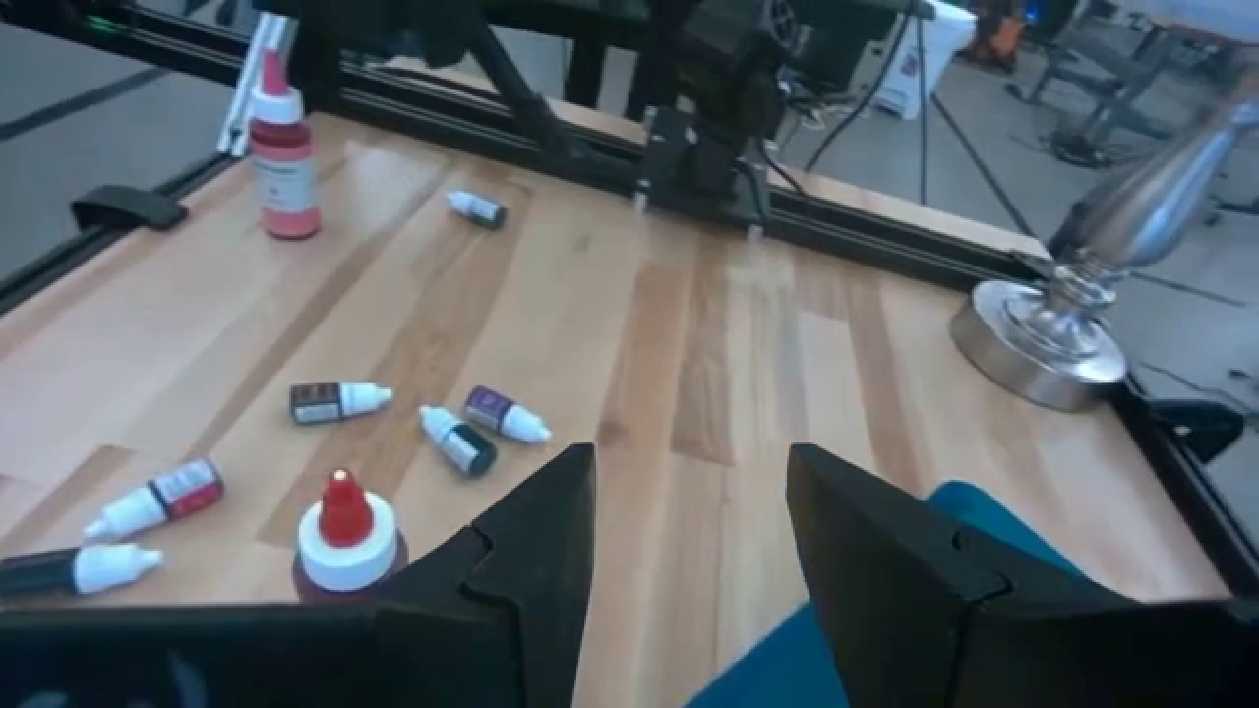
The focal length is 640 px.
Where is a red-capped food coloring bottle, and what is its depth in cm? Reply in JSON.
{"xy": [351, 543], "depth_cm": 18.5}
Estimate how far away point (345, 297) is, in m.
0.405
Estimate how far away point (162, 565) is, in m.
0.261
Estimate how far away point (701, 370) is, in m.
0.432
